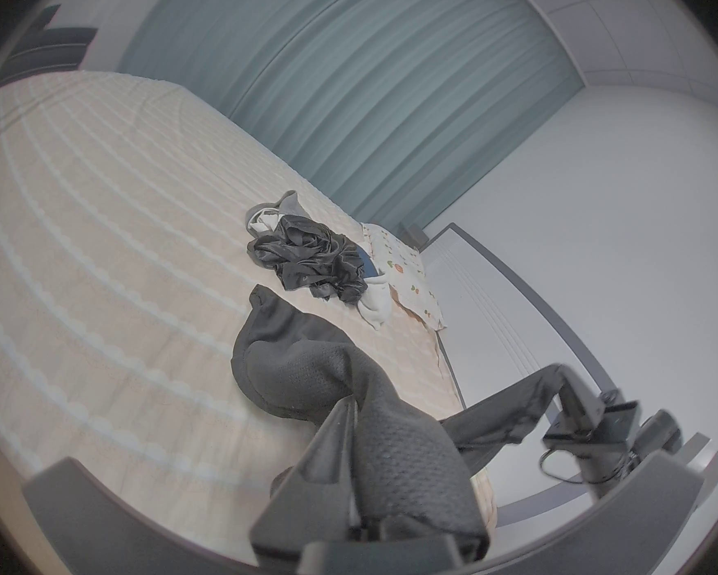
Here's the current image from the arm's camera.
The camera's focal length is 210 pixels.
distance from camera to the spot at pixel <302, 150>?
About 1.343 meters.
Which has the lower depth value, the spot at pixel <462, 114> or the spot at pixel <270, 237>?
The spot at pixel <270, 237>.
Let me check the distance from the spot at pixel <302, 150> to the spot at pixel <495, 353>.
About 1.659 meters.
